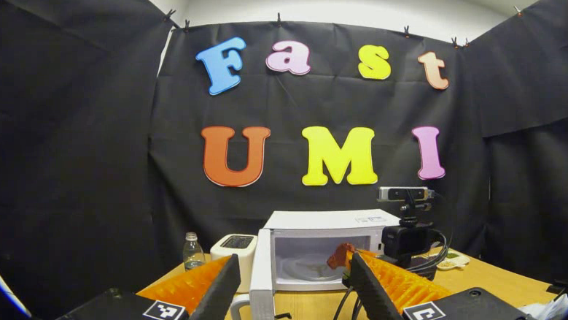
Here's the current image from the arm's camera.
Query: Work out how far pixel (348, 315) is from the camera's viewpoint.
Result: 42.7 cm
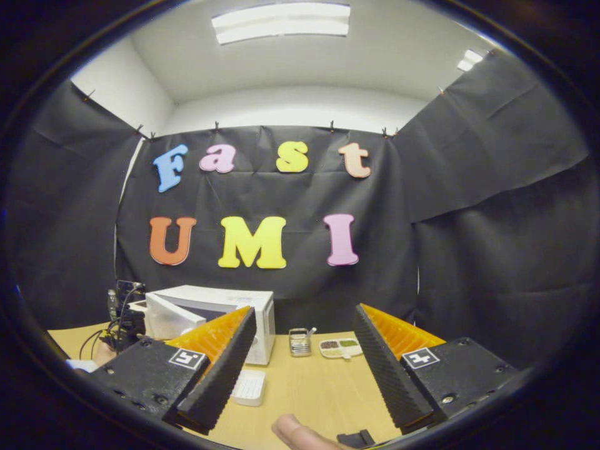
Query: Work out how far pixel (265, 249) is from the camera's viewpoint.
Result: 101.7 cm
